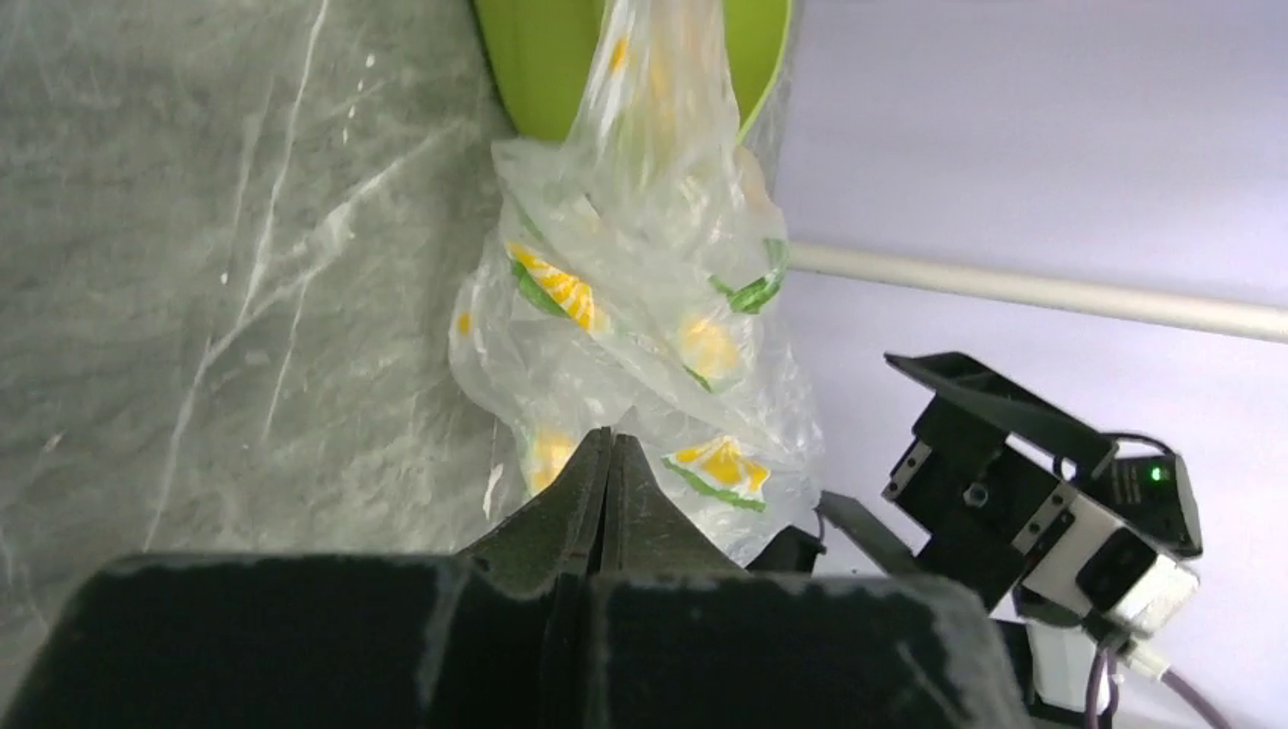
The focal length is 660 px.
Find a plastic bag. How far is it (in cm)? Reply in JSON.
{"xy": [618, 333], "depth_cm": 28.0}
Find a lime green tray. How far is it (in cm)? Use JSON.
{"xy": [538, 31], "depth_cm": 25.7}
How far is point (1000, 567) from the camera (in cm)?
36.9
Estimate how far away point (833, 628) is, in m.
0.032
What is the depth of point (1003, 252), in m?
0.811
